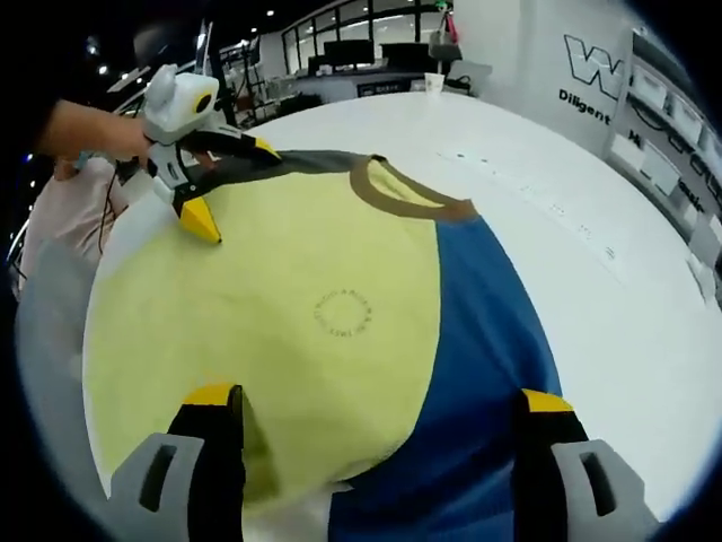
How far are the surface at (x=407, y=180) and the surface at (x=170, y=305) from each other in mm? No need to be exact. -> I get 251 mm.
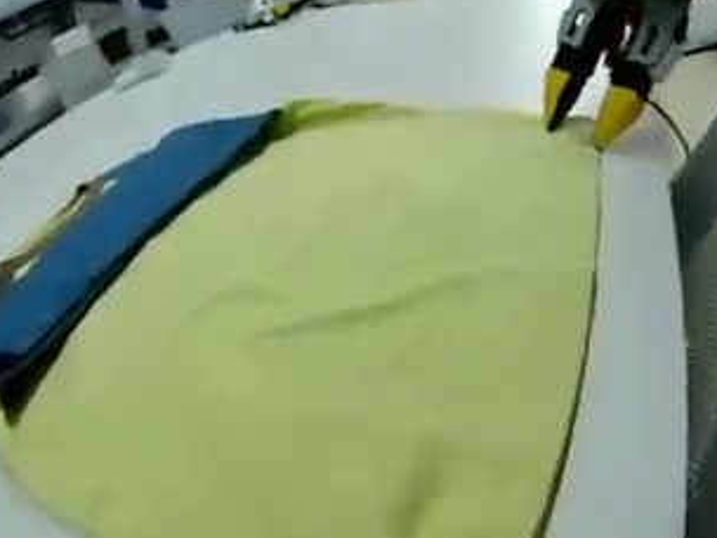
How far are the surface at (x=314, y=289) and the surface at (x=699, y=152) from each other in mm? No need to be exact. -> I get 247 mm.
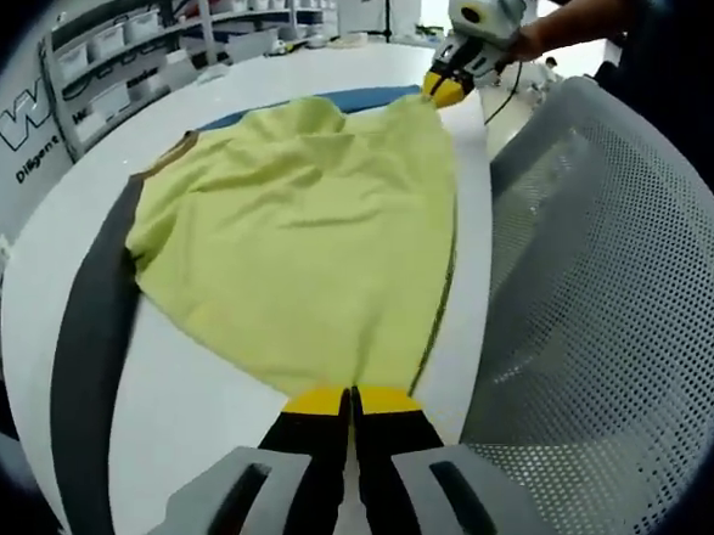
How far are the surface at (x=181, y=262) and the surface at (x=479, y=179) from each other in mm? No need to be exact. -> I get 286 mm.
